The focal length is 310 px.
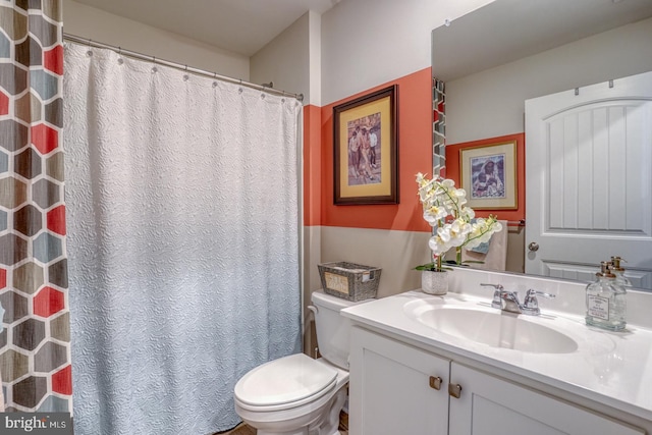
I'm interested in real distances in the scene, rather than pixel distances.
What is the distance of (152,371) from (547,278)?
171cm

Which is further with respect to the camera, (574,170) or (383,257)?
(383,257)

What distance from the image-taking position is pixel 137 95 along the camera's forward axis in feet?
4.66

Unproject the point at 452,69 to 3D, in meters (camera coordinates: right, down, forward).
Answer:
(0.55, -0.64, 1.35)

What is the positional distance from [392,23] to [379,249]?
1.14 metres

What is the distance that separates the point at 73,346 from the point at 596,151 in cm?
208

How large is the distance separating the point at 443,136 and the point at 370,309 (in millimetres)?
831

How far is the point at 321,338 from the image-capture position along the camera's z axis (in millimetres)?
1660

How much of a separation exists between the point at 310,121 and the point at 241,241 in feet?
2.87

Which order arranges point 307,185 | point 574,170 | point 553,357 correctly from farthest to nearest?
point 307,185 → point 574,170 → point 553,357

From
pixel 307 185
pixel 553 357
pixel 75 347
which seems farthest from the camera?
pixel 307 185

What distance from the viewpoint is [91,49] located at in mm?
1310

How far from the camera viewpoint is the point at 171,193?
4.95 ft

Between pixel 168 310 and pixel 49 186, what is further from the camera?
pixel 168 310

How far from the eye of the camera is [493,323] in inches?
42.3

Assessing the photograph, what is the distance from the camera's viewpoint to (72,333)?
50.4 inches

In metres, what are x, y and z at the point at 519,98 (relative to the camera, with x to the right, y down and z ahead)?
(0.74, -0.46, 1.19)

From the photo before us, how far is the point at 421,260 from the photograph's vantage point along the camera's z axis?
1449mm

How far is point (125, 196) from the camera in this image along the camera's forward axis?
54.4 inches

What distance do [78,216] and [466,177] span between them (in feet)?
5.38

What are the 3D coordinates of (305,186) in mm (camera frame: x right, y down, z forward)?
(-137, -200, 2033)

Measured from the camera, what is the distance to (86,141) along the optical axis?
51.9 inches

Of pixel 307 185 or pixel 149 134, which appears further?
pixel 307 185
